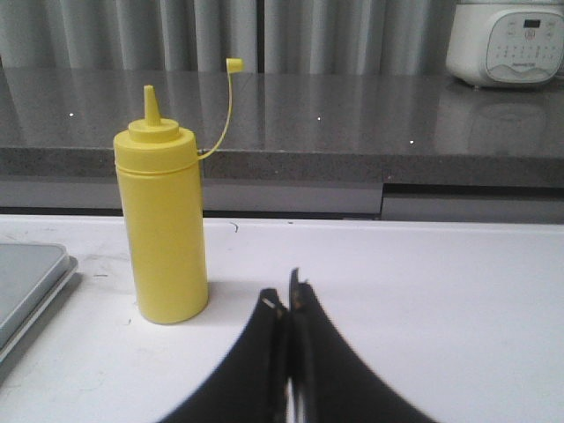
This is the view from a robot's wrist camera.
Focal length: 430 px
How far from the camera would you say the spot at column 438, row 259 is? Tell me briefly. 48 cm from the camera.
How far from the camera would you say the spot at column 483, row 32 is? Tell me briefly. 85 cm from the camera.
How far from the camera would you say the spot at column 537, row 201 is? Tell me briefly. 56 cm from the camera.
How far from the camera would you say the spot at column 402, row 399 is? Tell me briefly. 6 cm from the camera.
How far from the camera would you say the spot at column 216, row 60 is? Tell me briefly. 111 cm from the camera.
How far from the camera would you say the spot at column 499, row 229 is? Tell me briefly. 55 cm from the camera.
